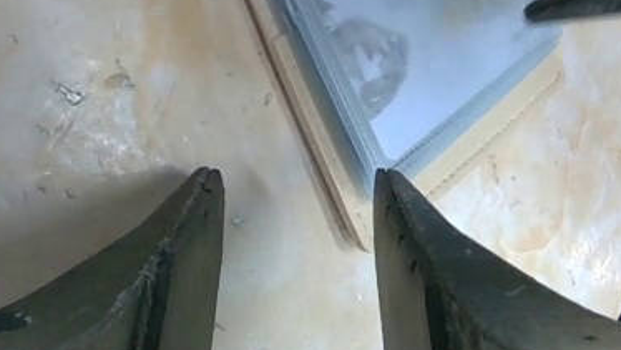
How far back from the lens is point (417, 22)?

roughly 17.9 cm

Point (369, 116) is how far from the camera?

roughly 16.8 cm

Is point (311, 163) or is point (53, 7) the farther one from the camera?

point (311, 163)

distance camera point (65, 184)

roughly 13.5 cm

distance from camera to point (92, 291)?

roughly 8.5 cm

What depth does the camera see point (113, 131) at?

roughly 14.1 cm

